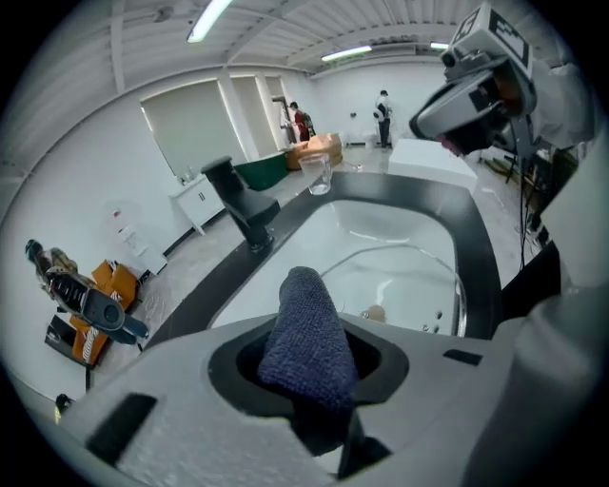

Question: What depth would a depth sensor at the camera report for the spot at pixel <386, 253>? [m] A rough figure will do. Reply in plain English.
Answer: The camera sees the spot at pixel <386, 253> at a depth of 0.3 m.

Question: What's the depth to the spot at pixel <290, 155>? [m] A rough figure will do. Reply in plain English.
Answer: The spot at pixel <290, 155> appears at a camera distance of 2.9 m.

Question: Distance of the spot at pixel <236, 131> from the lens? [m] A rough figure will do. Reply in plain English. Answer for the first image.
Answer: Seen from the camera, the spot at pixel <236, 131> lies at a depth of 2.3 m.

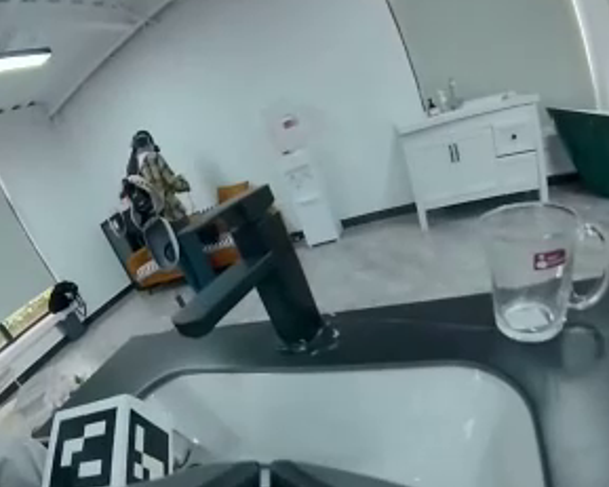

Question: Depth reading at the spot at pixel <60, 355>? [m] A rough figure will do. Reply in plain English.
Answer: The depth of the spot at pixel <60, 355> is 2.7 m.

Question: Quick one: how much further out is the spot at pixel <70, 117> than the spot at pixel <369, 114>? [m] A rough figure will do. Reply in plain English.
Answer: The depth gap between the spot at pixel <369, 114> and the farther spot at pixel <70, 117> is 0.6 m.

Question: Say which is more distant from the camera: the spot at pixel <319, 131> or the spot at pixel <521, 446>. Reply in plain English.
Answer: As for the spot at pixel <319, 131> and the spot at pixel <521, 446>, the farther away is the spot at pixel <319, 131>.

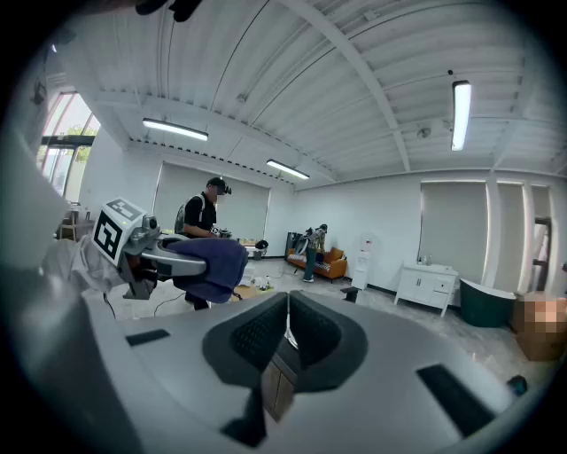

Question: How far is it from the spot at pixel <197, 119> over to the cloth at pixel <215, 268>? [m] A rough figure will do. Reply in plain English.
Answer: The cloth at pixel <215, 268> lies at a distance from the spot at pixel <197, 119> of about 2.3 m.

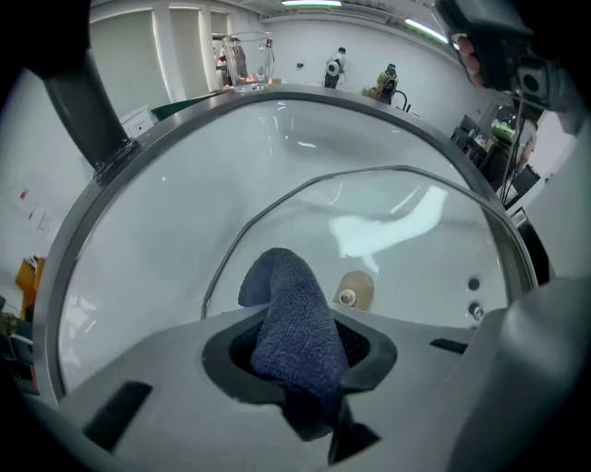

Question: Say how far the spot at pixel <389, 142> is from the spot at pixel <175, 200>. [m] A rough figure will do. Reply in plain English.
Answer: The real-world distance between the spot at pixel <389, 142> and the spot at pixel <175, 200> is approximately 0.3 m.

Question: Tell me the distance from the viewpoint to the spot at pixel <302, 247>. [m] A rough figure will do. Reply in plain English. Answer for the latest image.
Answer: The depth of the spot at pixel <302, 247> is 0.2 m.

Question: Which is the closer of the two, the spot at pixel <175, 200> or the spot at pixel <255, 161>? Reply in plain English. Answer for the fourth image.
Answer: Comparing the spot at pixel <175, 200> and the spot at pixel <255, 161>, the smaller distance from the camera belongs to the spot at pixel <175, 200>.

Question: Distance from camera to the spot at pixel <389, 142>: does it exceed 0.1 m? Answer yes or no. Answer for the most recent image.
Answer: Yes.

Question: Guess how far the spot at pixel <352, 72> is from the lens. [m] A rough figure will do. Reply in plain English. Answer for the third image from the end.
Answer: The distance between the lens and the spot at pixel <352, 72> is 2.6 m.

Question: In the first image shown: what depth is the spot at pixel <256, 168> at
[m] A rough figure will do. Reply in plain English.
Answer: In camera coordinates, the spot at pixel <256, 168> has a depth of 2.4 m.

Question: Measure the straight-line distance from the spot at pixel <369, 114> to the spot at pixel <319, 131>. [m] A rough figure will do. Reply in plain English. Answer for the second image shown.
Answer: distance from the spot at pixel <369, 114> to the spot at pixel <319, 131> is roughly 0.5 m

